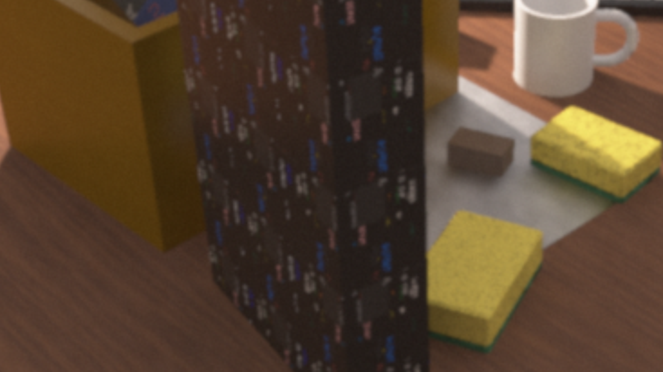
(1) Tell me: the box located at (306, 116) or the block located at (481, 152), which is nearer the camera? Format: JSON
Solution: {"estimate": "box"}
(2) Using depth, how far is the block located at (481, 152) from the box located at (306, 116) in inches? Format: JSON
Solution: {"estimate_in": 13.2}
(3) What's the distance to the surface at (575, 179) from the camera position in inches? Format: JSON
Solution: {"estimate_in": 39.8}
(4) Which one is more in the foreground, the surface at (259, 226) or the mug located at (562, 40)? Format: JSON
Solution: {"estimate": "surface at (259, 226)"}
(5) please estimate depth for the sponge located at (597, 154)
(Unit: inches) Format: JSON
Solution: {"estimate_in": 39.2}
(6) Out of the surface at (194, 181) and the surface at (374, 371), which is closer in? Format: JSON
Solution: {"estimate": "surface at (374, 371)"}
